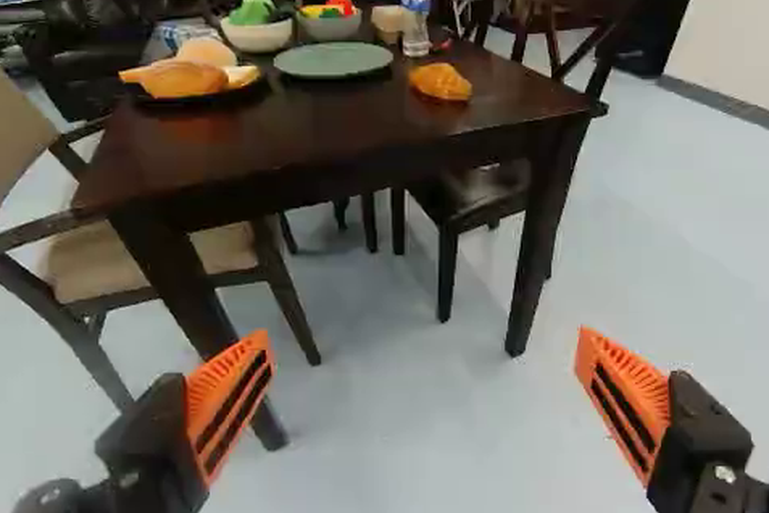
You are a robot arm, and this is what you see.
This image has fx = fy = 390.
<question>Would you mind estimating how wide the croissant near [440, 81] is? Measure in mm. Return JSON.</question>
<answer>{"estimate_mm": 71}</answer>
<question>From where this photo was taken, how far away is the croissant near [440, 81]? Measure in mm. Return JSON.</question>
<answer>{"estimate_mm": 663}</answer>
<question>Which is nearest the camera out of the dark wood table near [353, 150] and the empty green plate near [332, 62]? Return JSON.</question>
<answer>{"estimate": "dark wood table"}</answer>
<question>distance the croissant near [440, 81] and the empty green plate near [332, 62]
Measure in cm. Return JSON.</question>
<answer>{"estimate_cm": 31.2}</answer>
